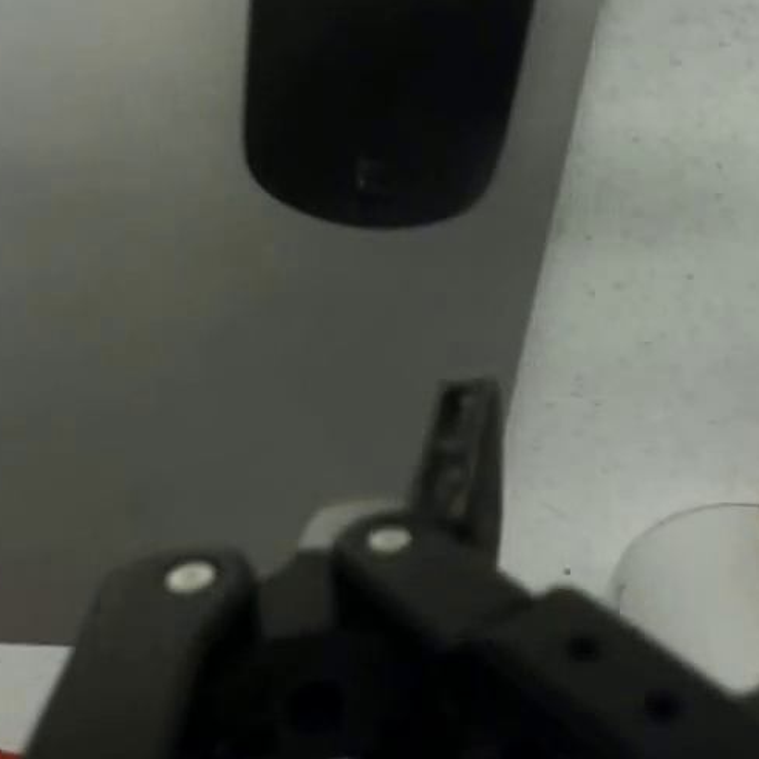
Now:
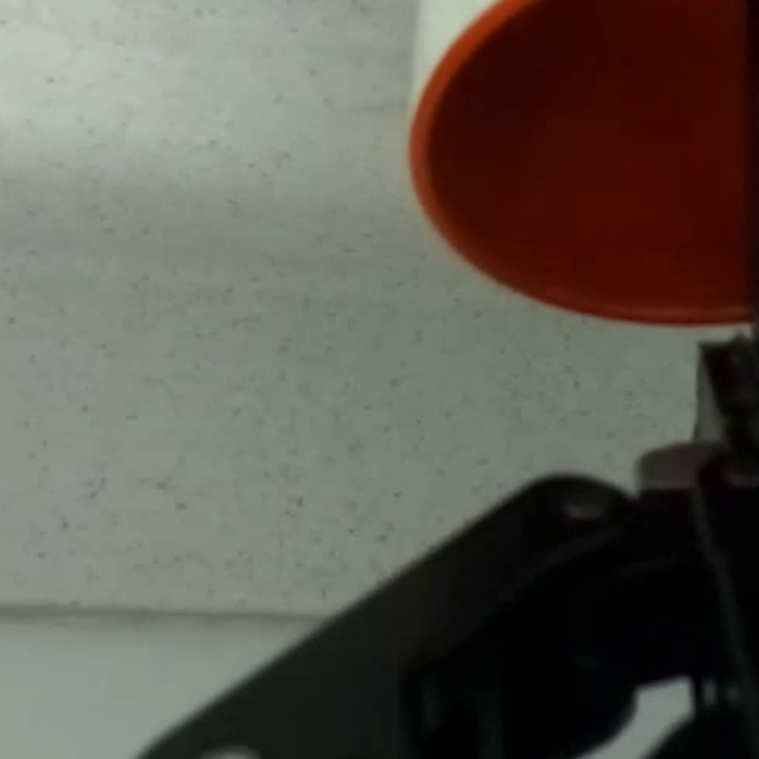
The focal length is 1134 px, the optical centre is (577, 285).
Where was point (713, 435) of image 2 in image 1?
on the gripper
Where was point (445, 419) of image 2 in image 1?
out of view
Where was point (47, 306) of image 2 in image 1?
out of view
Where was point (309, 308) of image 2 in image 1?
out of view
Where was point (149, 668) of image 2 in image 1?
out of view
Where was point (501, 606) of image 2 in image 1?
on the gripper
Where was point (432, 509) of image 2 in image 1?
out of view
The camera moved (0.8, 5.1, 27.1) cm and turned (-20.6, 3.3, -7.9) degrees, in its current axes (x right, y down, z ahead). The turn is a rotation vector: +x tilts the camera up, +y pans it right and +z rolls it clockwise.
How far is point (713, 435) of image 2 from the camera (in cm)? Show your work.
Match in image 1: it moves with the camera, so can't triangulate
Estimated depth ≈ 14.9 cm
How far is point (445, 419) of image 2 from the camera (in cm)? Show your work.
Match in image 1: out of view, so can't triangulate
Estimated depth ≈ 33.2 cm
